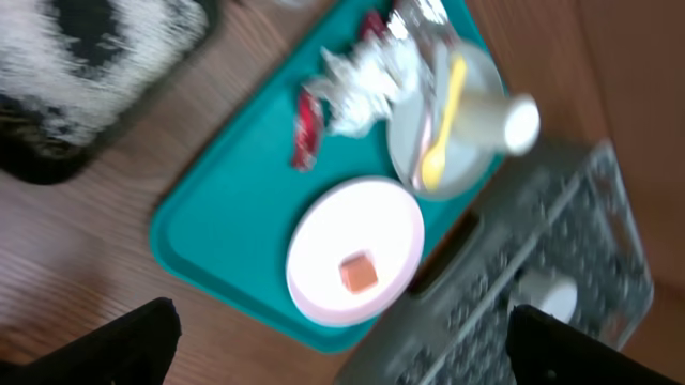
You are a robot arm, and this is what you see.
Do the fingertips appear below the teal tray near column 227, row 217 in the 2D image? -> Yes.
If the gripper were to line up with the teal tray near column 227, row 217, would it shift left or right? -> Left.
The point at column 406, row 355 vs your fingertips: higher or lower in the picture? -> Lower.
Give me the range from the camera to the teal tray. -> 34.2 cm.
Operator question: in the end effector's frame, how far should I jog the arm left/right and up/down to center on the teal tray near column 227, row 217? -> Left by 11.4 cm, then down by 10.0 cm.
